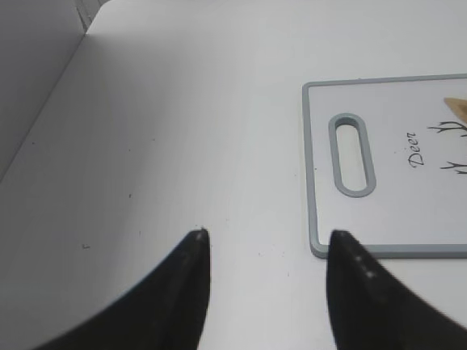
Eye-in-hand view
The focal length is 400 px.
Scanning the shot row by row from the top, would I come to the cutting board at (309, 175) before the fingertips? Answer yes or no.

Yes.

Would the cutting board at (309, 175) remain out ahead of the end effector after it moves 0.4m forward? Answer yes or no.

no

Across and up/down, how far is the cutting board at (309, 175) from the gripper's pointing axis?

Shift 0.046m to the right and 0.089m down.

